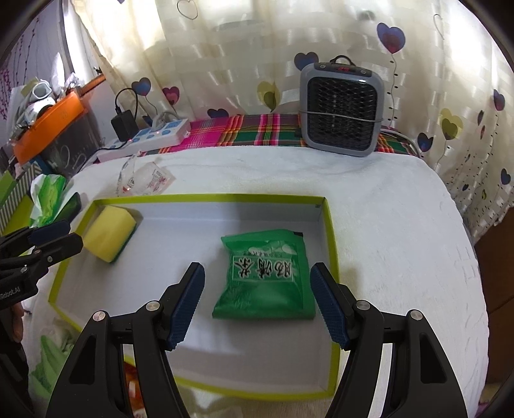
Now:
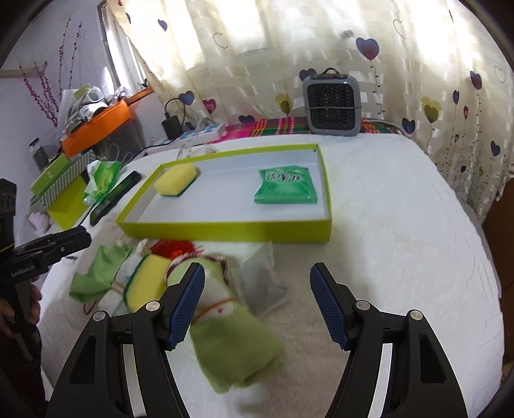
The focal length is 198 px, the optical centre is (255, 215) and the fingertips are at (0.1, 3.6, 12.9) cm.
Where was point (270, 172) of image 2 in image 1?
[240, 258]
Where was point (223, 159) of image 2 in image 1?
[172, 204]
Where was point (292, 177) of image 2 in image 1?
[278, 268]
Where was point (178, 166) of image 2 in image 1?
[112, 208]
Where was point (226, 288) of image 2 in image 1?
out of view
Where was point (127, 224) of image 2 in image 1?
[59, 310]
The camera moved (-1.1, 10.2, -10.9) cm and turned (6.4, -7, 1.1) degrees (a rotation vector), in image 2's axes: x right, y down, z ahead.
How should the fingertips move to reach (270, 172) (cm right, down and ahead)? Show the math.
Match in image 1: (240, 258)
Lens distortion: small
Corrected for the turn = (240, 258) rotated by (-6.4, 7, -1.1) degrees = (265, 282)
Parallax in y = 282 - 172 = 110 px
Pixels from centre = 282 - 215 = 67 px
Depth = (focal length * move down - pixels from centre * move ahead) / parallax = (198 * 10.2 - 67 * (-10.9)) / 110 = (2019.6 - (-730.3)) / 110 = 2749.9 / 110 = 25.0 cm
Right of the camera = (x - centre x) * depth / focal length = (270 - 255) * 25.0 / 198 = 1.9 cm
Down from the camera = (y - centre y) * depth / focal length = (172 - 215) * 25.0 / 198 = -5.4 cm
Offset = (right, down, depth) - fingertips = (1.9, -5.4, 25.0) - (0.1, 3.6, 12.9) = (1.8, -9.0, 12.1) cm
Between the fingers? no
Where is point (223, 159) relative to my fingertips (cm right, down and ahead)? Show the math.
Match in image 1: (172, 204)
Lens distortion: small
Corrected for the turn = (172, 204) rotated by (-6.4, 7, -1.1) degrees = (199, 227)
Parallax in y = 227 - 159 = 68 px
Pixels from centre = 227 - 215 = 12 px
Depth = (focal length * move down - pixels from centre * move ahead) / parallax = (198 * 10.2 - 12 * (-10.9)) / 68 = (2019.6 - (-130.8)) / 68 = 2150.4 / 68 = 31.6 cm
Right of the camera ~ -5.3 cm
Down from the camera ~ -9.3 cm
Offset = (right, down, depth) - fingertips = (-5.3, -9.3, 31.6) - (0.1, 3.6, 12.9) = (-5.4, -12.9, 18.7) cm
Between the fingers? no
